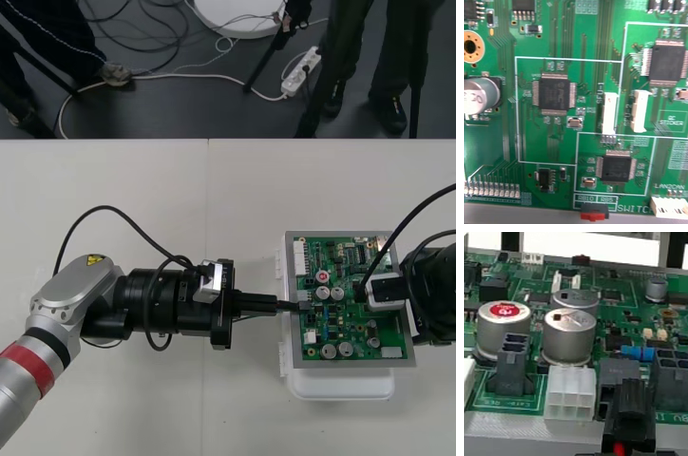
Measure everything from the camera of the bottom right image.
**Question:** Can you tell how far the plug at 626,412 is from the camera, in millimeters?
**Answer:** Approx. 115 millimeters.

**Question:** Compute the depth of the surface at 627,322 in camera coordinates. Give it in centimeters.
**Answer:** Approx. 20.4 centimeters.

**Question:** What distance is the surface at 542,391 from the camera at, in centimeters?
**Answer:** Approx. 15.1 centimeters.

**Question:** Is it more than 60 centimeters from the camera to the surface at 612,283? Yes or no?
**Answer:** No.

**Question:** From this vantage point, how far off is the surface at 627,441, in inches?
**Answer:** Approx. 4.4 inches.

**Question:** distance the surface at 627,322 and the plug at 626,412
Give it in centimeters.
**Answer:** Approx. 9.3 centimeters.

